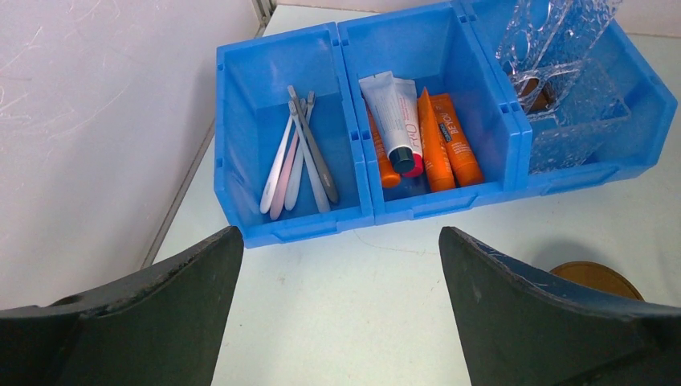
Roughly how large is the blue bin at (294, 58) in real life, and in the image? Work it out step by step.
Actual size ≈ 25.5 cm
Opposite edges: (261, 38), (303, 239)
Size in the image = sqrt((303 - 261)^2 + (239 - 38)^2) = 205 px
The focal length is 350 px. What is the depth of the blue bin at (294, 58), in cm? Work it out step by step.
Depth = focal length * actual size / size in the image = 350 * 25.5 / 205 = 43.5 cm
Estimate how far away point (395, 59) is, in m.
0.478
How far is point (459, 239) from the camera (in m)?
0.126
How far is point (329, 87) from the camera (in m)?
0.502
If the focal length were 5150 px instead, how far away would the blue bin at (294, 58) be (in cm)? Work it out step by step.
Depth = focal length * actual size / size in the image = 5150 * 25.5 / 205 = 640.6 cm
